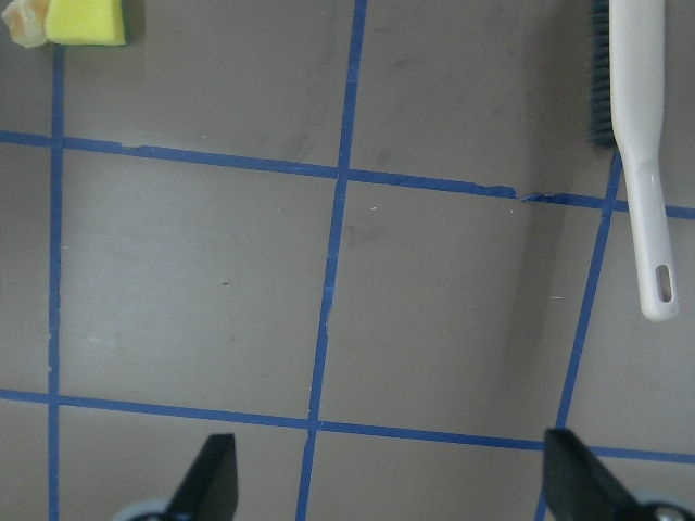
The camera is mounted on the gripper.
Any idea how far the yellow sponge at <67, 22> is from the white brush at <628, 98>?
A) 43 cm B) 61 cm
A

